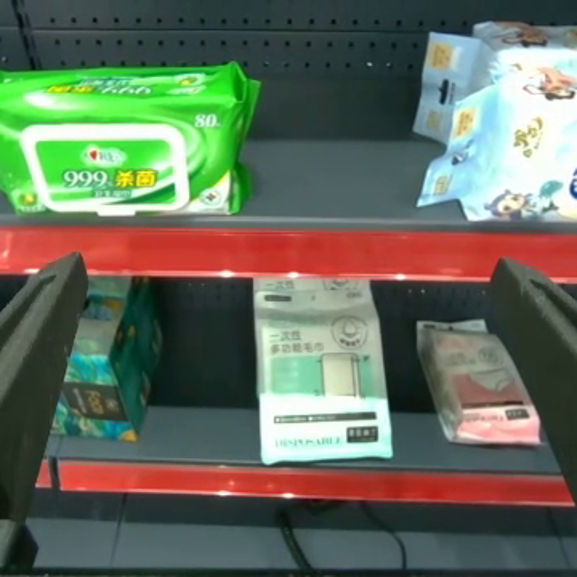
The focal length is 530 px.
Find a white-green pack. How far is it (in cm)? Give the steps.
Pixel: (322, 395)
Edge pixels: (258, 372), (383, 365)
Size in the image = √((383 − 258)² + (372 − 365)²) = 125 px
Actual size ≈ 16.8 cm
Depth = focal length × actual size ÷ size in the image = 530 × 16.8 ÷ 125 = 71.2 cm
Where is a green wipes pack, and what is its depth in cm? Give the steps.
Pixel: (116, 138)
Edge pixels: (104, 70), (106, 214)
Size in the image = √((106 − 104)² + (214 − 70)²) = 144 px
Actual size ≈ 10.5 cm
Depth = focal length × actual size ÷ size in the image = 530 × 10.5 ÷ 144 = 38.6 cm
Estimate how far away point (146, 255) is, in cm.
42.4
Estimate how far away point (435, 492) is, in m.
0.705
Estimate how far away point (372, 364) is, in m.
0.709
